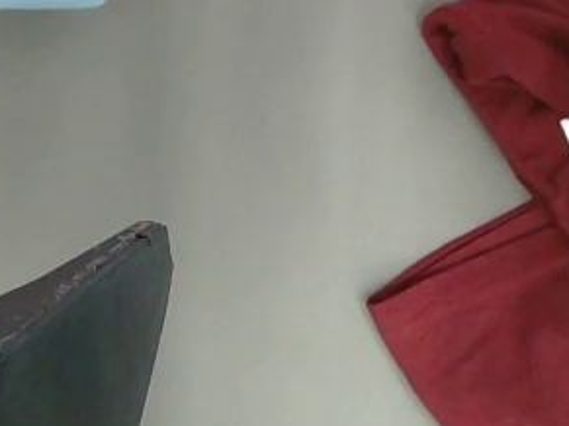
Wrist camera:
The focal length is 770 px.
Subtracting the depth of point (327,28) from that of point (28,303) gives -248 mm.
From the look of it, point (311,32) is 353 mm from the camera.
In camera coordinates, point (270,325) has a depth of 362 mm.
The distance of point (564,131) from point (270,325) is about 171 mm.
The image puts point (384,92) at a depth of 362 mm.
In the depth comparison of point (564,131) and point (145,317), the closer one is point (145,317).
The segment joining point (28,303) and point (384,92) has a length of 277 mm.
